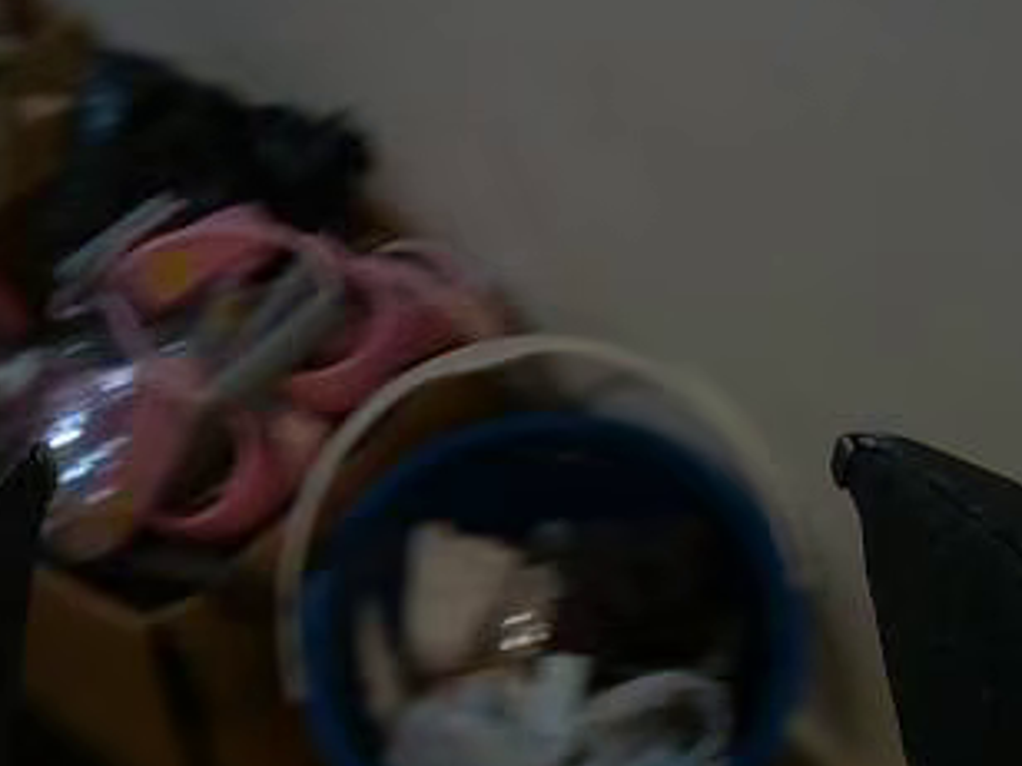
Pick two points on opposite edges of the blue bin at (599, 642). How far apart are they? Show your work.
True span ~ 26.6 cm
Endpoints: (308, 654), (805, 635)
Span in the image = sqrt((805 - 308)**2 + (654 - 635)**2) = 497 px
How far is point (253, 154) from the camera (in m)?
0.990
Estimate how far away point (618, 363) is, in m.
0.768
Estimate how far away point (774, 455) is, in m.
0.710
